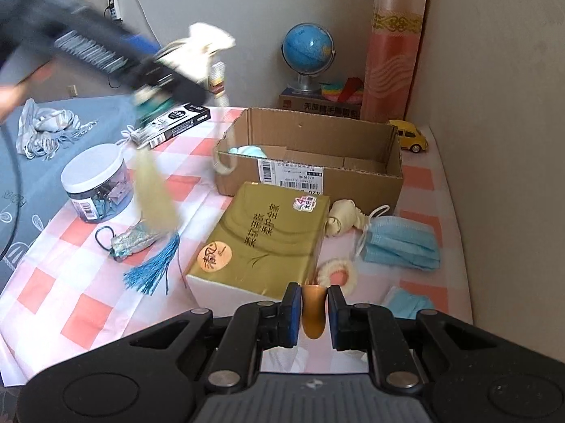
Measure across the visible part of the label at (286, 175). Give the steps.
Actual span ≈ 7.7 cm
Opposite edges: (259, 172), (322, 181)
Span in the image = sqrt((322 - 259)^2 + (181 - 172)^2) = 64 px
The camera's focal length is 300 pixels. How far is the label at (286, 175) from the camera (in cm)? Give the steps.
Distance = focal length * actual span / span in the image = 300 * 7.7 / 64 = 36.1 cm
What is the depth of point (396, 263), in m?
0.323
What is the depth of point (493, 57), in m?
0.304
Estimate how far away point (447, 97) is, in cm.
50.6
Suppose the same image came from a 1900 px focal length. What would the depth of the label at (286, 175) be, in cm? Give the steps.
Distance = focal length * actual span / span in the image = 1900 * 7.7 / 64 = 228.6 cm
